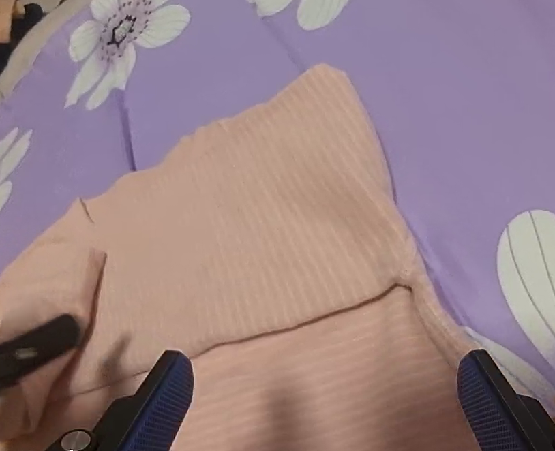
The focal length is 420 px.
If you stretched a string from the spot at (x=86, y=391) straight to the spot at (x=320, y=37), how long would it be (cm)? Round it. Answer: ~32cm
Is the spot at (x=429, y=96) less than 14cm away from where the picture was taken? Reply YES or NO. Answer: NO
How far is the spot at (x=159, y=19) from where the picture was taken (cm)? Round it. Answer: ~47cm
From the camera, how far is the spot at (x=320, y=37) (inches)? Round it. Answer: ~13in
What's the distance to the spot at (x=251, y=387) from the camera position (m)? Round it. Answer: ~0.19m
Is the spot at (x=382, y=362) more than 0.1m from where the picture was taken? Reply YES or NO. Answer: YES
